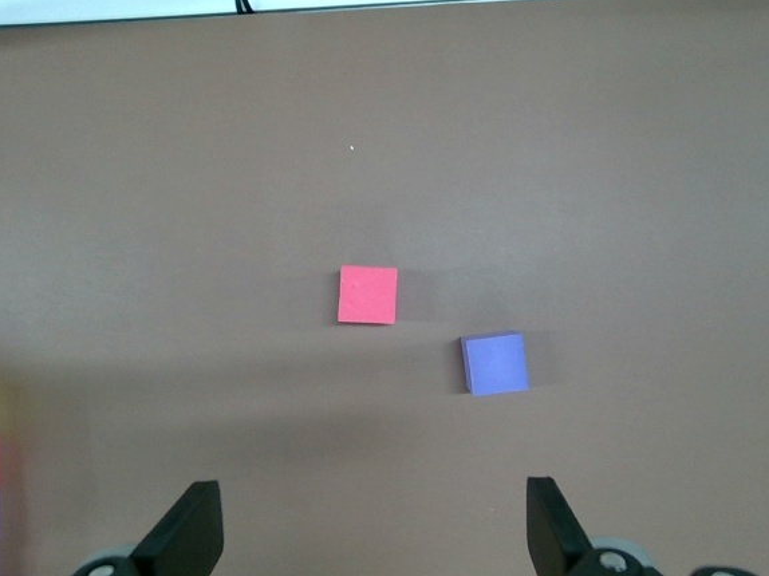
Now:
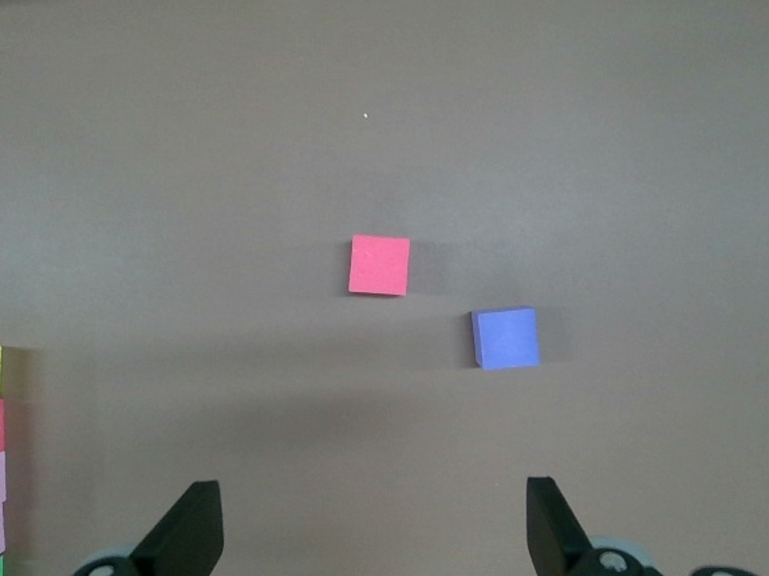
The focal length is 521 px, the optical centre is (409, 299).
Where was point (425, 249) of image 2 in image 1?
[413, 277]
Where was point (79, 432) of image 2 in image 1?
[73, 466]
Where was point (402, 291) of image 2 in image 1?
[391, 319]
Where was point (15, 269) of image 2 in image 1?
[9, 306]
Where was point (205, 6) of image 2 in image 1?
[194, 46]
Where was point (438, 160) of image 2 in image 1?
[424, 189]
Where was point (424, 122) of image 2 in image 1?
[409, 153]
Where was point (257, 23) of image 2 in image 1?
[245, 62]
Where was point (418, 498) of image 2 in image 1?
[413, 526]
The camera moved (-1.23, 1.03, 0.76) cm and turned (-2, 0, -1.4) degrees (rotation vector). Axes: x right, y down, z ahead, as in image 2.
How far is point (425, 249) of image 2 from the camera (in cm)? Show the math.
Same point in image 1: (413, 277)
Lens distortion: small
Corrected for the turn = (413, 277) rotated by (2, 0, 1.4) degrees = (414, 259)
Parallax in x = 414 - 425 = -11 px
Pixels from centre = 414 - 409 = 5 px
Depth = (focal length · move right - pixels from centre · move ahead) / parallax = (521 · (-1.23) - 5 · 0.76) / (-11) = (-640.83 - 3.8) / (-11) = -644.63 / (-11) = 58.6 cm
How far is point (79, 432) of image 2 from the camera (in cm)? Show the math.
Same point in image 1: (73, 466)
Lens distortion: small
Corrected for the turn = (73, 466) rotated by (2, 0, 1.4) degrees = (73, 438)
Parallax in x = 73 - 79 = -6 px, too small to triangulate
Depth ≈ 60.1 cm
